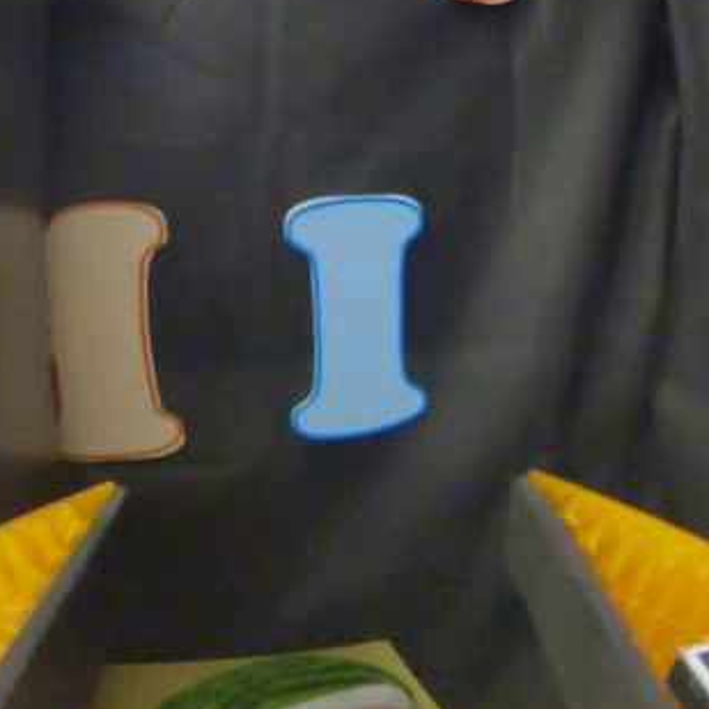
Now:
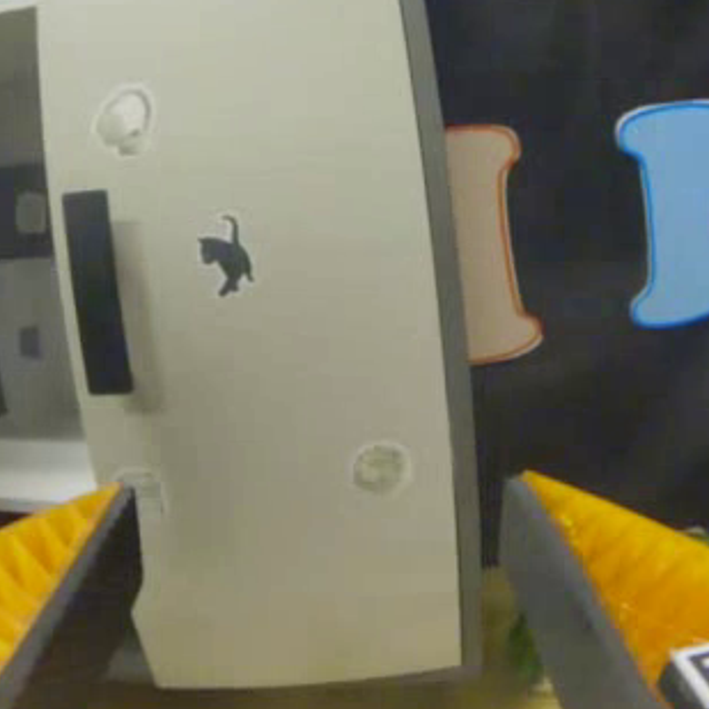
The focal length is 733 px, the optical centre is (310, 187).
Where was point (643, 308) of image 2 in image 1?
[307, 417]
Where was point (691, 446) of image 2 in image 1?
[359, 568]
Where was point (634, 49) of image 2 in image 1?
[321, 131]
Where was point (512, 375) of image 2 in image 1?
[148, 477]
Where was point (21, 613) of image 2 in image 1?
on the gripper
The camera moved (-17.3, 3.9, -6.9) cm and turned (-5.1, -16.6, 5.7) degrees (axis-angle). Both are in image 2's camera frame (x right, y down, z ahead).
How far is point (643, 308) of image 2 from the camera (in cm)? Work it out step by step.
In image 1: (307, 417)
Lens distortion: too large to triangulate
Estimated depth ≈ 84.4 cm
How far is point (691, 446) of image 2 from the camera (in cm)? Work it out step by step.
In image 1: (359, 568)
Lens distortion: too large to triangulate
Estimated depth ≈ 84.2 cm
